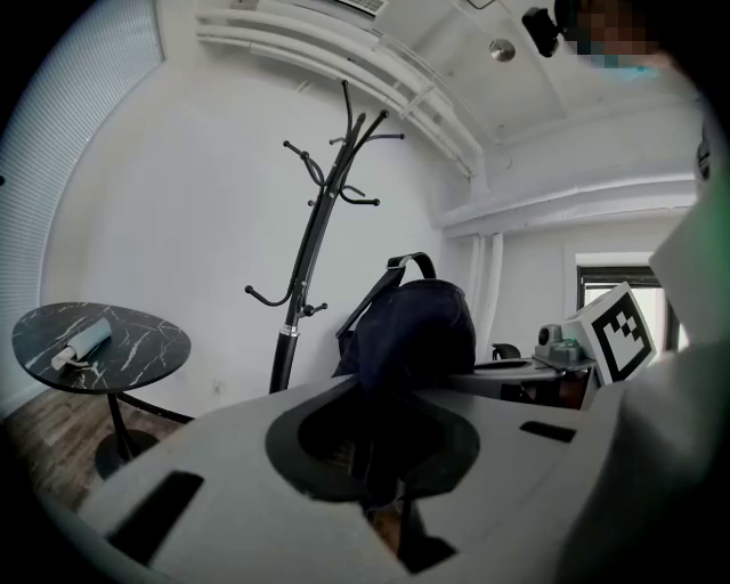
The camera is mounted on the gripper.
I want to know how far the stand at (308, 251) is from the camera. Answer in cm.
40.9cm
Which one is more in the foreground, the point at (252, 370) or the point at (317, 370)?
The point at (252, 370)
Check whether the distance from the camera to the point at (348, 132) exceeds 100cm. Yes or no?
No
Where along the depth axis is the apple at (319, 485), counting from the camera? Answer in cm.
I don't see any apple in this image.
